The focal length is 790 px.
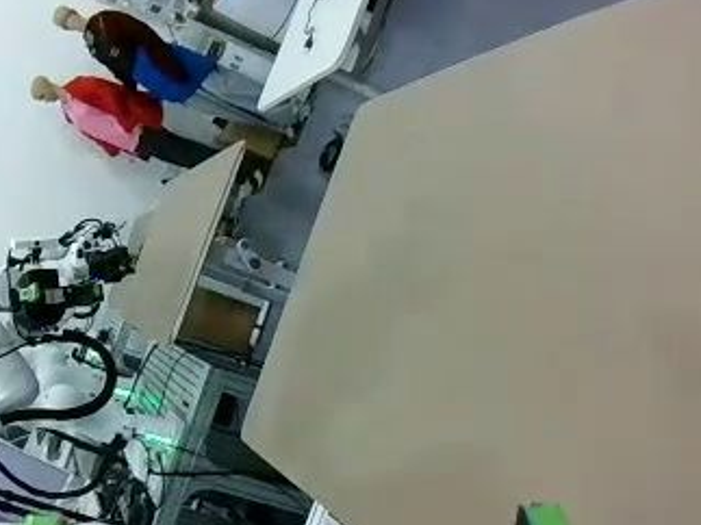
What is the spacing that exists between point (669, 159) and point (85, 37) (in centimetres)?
463.9

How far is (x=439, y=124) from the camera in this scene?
1.02 metres

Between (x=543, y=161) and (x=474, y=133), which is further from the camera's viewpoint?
(x=474, y=133)

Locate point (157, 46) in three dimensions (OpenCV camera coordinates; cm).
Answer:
(-118.6, -136.7, 474.0)

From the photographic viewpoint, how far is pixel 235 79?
5065 millimetres

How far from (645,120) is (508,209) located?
0.19m

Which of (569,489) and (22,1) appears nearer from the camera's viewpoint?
(569,489)

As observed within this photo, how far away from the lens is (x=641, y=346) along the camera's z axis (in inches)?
22.26

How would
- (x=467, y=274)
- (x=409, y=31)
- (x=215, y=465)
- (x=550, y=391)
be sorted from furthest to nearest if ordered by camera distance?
(x=409, y=31) > (x=215, y=465) > (x=467, y=274) > (x=550, y=391)

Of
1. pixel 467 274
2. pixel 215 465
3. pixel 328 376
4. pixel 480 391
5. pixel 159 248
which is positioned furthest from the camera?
pixel 159 248

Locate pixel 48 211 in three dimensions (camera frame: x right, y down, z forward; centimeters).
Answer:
(-199.3, -35.7, 499.1)

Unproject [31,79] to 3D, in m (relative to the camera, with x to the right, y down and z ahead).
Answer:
(-2.081, -1.241, 4.849)

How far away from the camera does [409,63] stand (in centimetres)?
358.8

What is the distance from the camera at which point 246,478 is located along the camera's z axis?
221.4 centimetres

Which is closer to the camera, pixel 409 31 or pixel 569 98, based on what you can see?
pixel 569 98

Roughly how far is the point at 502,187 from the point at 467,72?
247 millimetres

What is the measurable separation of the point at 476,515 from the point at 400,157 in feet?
1.87

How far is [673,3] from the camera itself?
0.67 metres

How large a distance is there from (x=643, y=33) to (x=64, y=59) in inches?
193.36

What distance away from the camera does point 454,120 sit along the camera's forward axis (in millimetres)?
989

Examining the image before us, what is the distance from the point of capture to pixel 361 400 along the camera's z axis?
0.93m

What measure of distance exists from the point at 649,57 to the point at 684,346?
290mm

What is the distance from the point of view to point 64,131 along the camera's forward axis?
16.383ft
